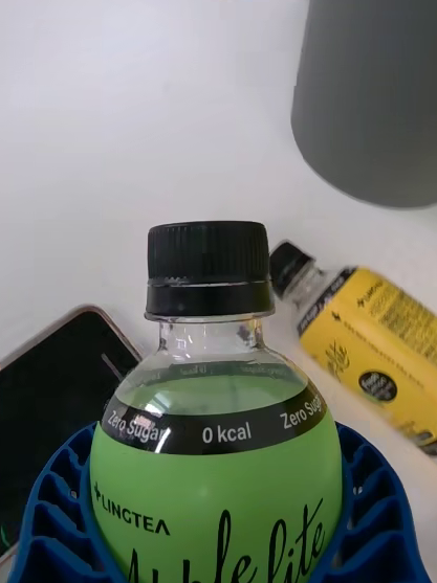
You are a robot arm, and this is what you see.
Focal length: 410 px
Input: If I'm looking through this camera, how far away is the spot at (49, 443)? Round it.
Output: Maybe 20 cm.
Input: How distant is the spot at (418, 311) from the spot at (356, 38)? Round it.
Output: Roughly 15 cm in a straight line.
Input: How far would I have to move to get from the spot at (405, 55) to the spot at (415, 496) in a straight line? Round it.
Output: roughly 24 cm
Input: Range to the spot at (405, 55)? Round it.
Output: The spot at (405, 55) sits about 20 cm away.
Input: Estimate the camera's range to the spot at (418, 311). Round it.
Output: Estimated at 21 cm.
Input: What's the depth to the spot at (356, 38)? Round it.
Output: I'd say 21 cm.
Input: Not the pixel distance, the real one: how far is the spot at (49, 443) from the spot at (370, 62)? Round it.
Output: Straight line: 26 cm.
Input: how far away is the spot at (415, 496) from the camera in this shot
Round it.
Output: 24 cm from the camera.
